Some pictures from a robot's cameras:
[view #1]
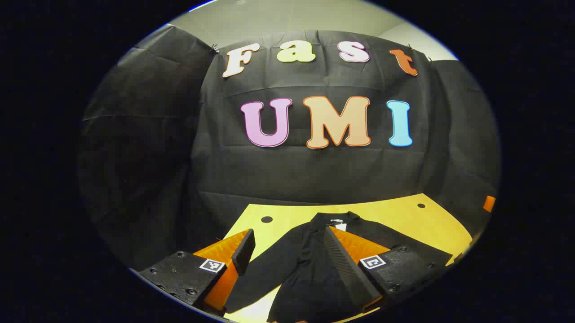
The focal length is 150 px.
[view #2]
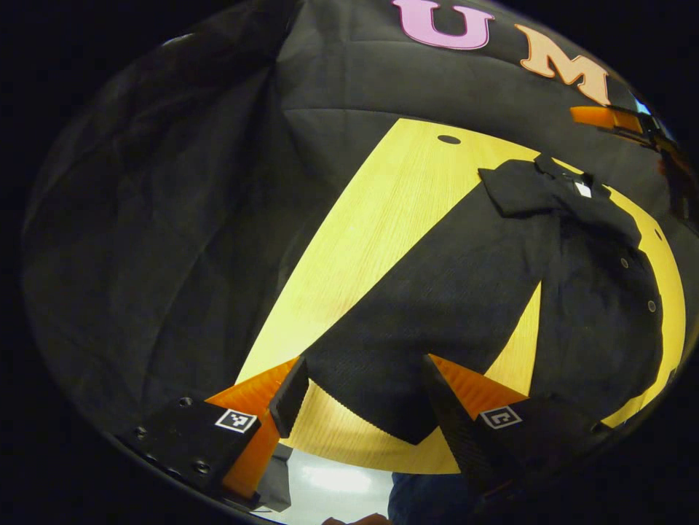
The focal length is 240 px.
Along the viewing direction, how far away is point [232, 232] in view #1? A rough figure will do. about 483 millimeters
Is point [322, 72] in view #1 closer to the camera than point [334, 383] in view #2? no
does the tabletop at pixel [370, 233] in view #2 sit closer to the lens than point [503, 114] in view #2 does yes
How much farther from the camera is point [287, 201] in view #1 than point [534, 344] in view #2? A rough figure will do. 659 millimeters
